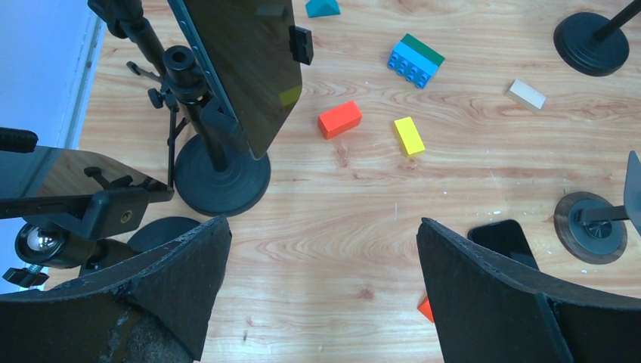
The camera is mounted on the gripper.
[request] Would moving the gripper 28cm in its pointing direction leave it still before the phone seen at <500, 236>? Answer yes or no.
[reply] No.
[request] Work out how far left or right the round-based stand seen at <595, 241> is from the claw. Use centimetres.
[reply] 33.6cm to the right.
[request] Determine whether the phone seen at <500, 236> is positioned to the right of the gripper in the frame. Answer yes or no.
[reply] Yes.
[request] Moving forward 20cm along where it's aimed, does the hand stay short of the round-based stand seen at <595, 241>? Answer yes or no.
[reply] No.
